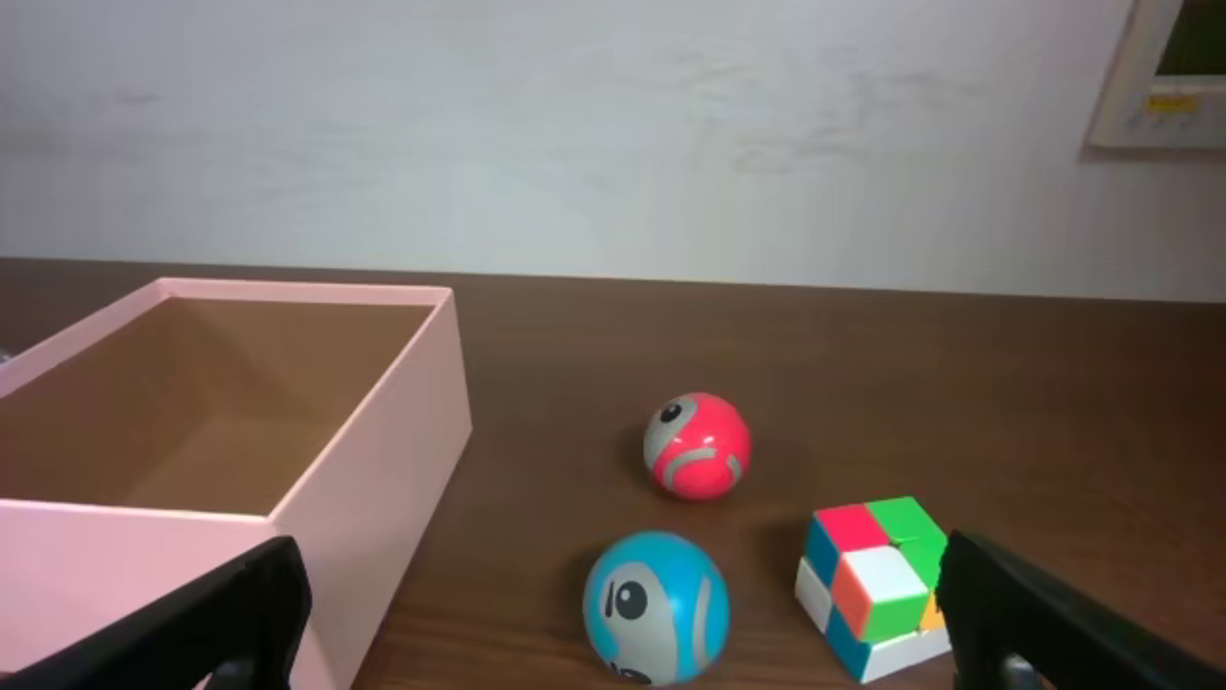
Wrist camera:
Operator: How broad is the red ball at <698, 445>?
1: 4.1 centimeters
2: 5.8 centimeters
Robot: 2: 5.8 centimeters
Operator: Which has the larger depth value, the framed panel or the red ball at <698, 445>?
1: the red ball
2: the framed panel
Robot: 2: the framed panel
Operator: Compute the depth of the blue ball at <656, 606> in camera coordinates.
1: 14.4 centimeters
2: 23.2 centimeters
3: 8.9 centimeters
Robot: 2: 23.2 centimeters
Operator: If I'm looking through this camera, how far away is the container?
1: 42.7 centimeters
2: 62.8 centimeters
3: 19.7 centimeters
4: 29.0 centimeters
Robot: 4: 29.0 centimeters
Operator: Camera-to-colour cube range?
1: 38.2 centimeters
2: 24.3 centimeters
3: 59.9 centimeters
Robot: 2: 24.3 centimeters
